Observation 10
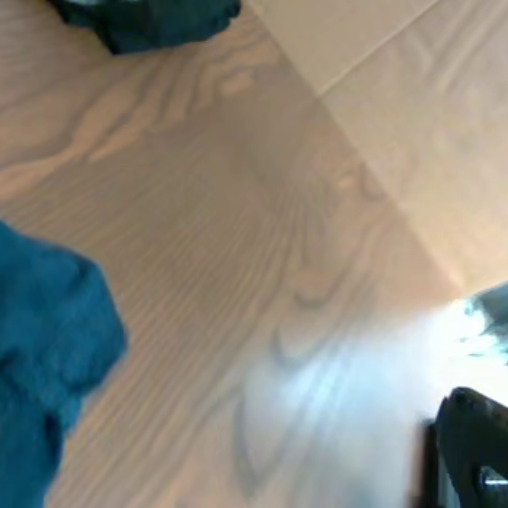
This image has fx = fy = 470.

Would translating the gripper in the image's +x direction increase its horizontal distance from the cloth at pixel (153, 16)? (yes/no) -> yes
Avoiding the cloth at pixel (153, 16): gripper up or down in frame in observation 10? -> down
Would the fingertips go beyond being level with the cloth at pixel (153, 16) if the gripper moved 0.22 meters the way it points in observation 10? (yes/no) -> no
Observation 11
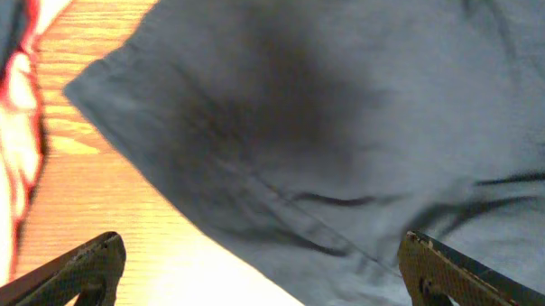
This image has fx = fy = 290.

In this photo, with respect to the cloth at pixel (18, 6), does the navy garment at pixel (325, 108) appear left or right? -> right
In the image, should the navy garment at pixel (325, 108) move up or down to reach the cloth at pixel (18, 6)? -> up
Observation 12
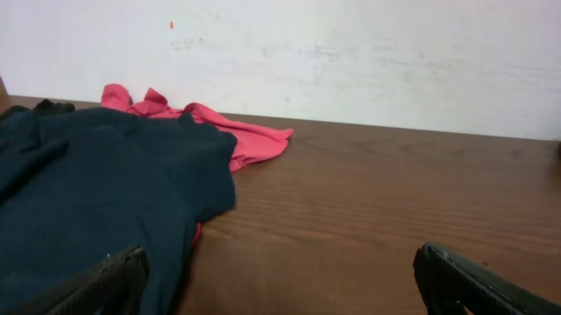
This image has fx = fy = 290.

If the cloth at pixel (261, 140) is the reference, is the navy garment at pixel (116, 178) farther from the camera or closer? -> closer
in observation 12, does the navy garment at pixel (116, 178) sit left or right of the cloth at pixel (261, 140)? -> left
